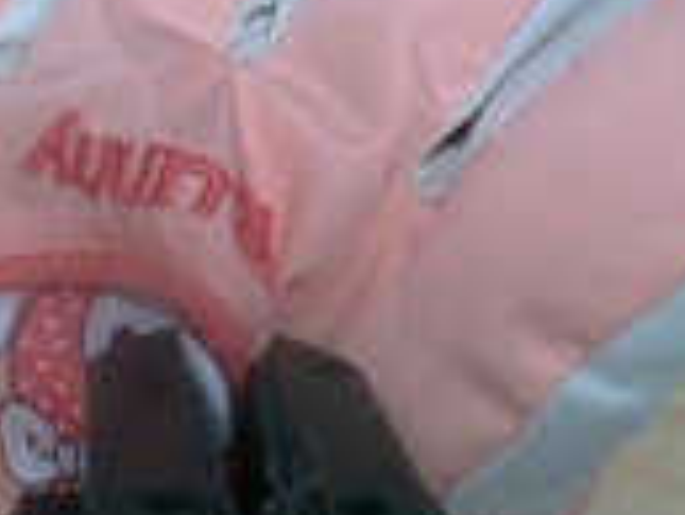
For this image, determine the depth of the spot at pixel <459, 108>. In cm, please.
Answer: The spot at pixel <459, 108> sits about 12.1 centimeters away.
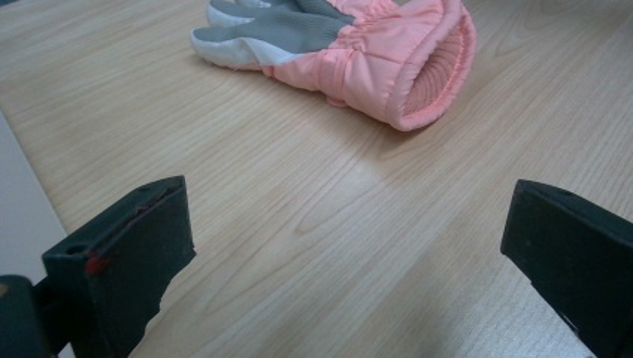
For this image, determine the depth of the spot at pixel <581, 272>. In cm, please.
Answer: The spot at pixel <581, 272> sits about 6.8 centimeters away.
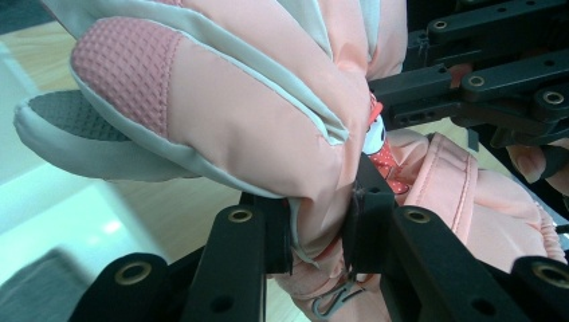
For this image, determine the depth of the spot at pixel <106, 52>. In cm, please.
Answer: The spot at pixel <106, 52> sits about 6.7 centimeters away.
